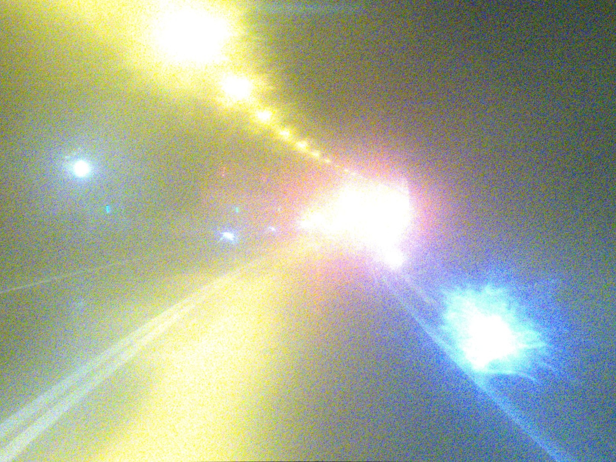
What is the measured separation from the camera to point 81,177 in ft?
147

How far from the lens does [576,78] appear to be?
53.0 ft

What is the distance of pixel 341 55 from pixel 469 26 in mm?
7382

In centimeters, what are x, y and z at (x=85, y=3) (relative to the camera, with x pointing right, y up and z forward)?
(-380, 386, 2253)

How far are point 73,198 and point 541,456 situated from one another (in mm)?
38000

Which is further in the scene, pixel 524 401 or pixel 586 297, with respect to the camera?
pixel 586 297

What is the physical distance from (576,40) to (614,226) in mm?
2431

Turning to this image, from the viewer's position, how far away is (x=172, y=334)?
15.9 m

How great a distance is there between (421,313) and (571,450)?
1091 centimetres

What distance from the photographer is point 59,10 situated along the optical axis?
24.3 m

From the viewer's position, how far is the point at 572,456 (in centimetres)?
820

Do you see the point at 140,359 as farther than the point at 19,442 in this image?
Yes

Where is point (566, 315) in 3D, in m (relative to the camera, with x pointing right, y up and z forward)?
(3.24, -1.06, 16.55)

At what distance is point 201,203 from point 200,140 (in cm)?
314

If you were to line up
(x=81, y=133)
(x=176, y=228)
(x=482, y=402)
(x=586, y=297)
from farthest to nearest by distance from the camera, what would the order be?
(x=176, y=228) → (x=81, y=133) → (x=586, y=297) → (x=482, y=402)

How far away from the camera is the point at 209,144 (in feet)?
218

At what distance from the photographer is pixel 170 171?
6623 cm

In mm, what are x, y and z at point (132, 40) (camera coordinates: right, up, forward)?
(-3655, 3945, 27467)

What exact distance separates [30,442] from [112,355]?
5082mm

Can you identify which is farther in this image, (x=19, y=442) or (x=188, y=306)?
(x=188, y=306)

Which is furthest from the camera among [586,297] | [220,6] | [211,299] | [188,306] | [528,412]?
[220,6]

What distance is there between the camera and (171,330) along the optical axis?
16324mm

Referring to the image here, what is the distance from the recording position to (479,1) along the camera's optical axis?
70.1 feet
